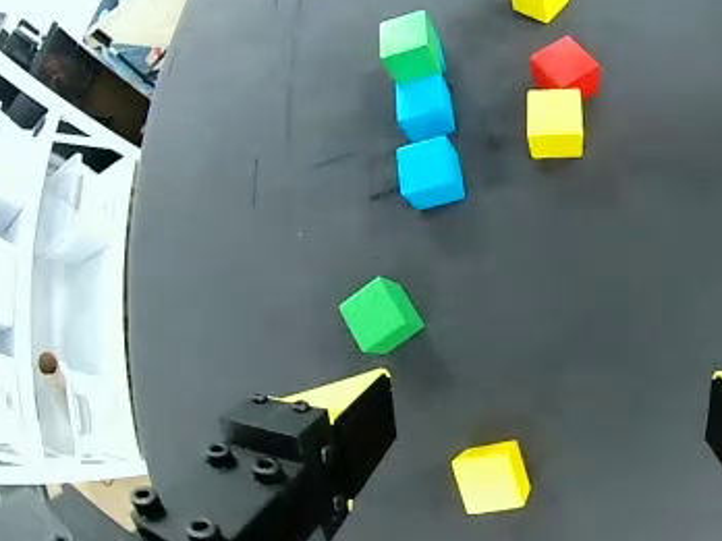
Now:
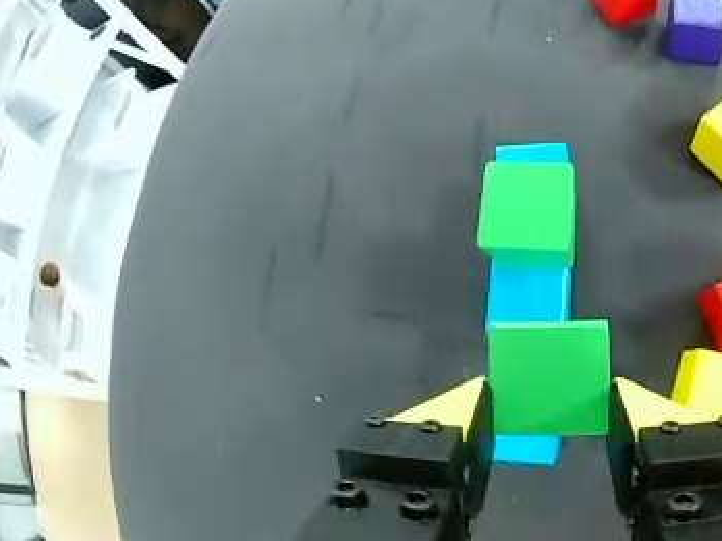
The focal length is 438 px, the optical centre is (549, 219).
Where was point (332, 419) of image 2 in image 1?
[313, 245]
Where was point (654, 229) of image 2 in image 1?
[499, 56]
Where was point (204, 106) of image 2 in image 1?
[180, 101]
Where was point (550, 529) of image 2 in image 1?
[476, 263]
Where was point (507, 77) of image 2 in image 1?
[393, 7]
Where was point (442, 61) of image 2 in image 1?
[350, 11]
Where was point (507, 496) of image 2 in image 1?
[440, 247]
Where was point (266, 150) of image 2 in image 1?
[238, 104]
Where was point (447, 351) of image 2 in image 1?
[382, 165]
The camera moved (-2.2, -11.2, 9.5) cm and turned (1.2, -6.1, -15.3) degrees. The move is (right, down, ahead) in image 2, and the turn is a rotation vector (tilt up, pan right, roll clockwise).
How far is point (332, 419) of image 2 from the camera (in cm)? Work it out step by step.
In image 1: (313, 245)
Lens distortion: too large to triangulate
Estimated depth ≈ 17.7 cm
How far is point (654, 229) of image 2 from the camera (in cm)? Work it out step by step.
In image 1: (499, 56)
Lens distortion: too large to triangulate
Estimated depth ≈ 19.6 cm
